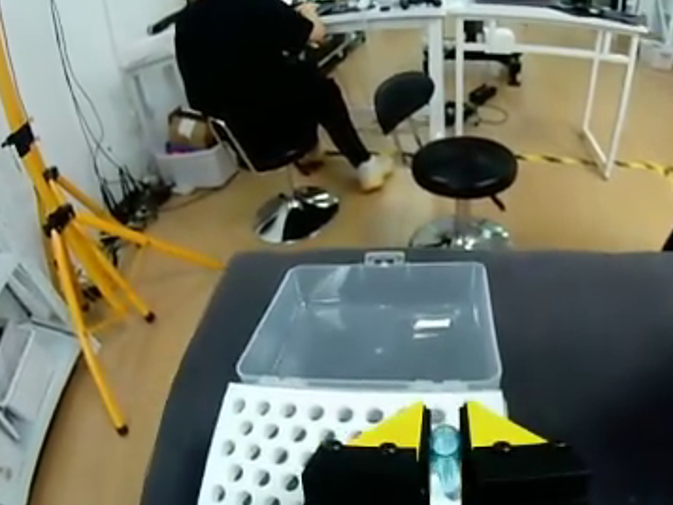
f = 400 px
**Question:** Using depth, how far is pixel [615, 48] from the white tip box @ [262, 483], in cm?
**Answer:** 463.3 cm.

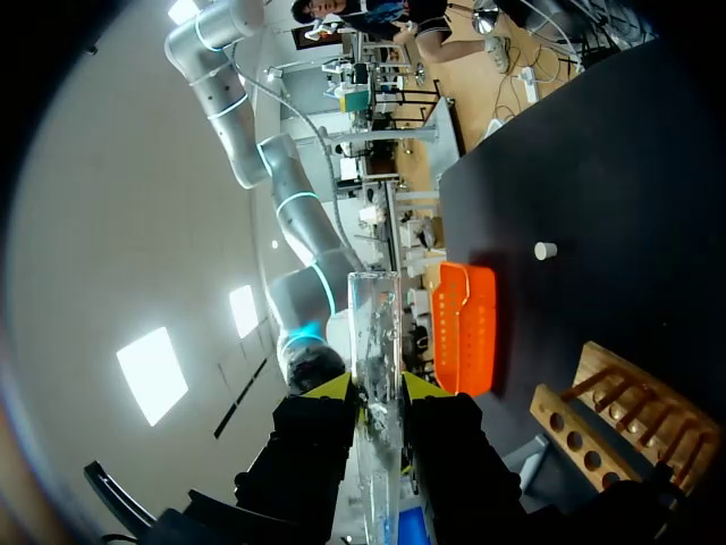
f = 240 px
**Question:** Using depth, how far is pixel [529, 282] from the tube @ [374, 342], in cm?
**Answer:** 31.2 cm.

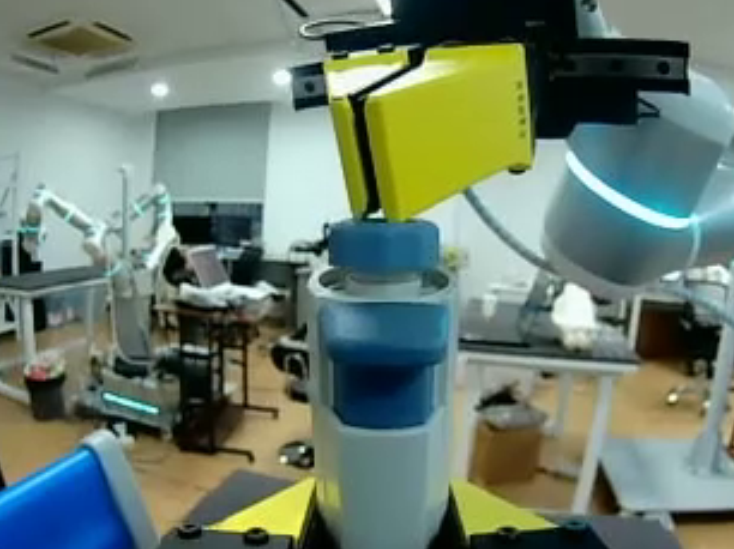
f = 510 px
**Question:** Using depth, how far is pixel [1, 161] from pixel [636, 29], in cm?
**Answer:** 544.7 cm.

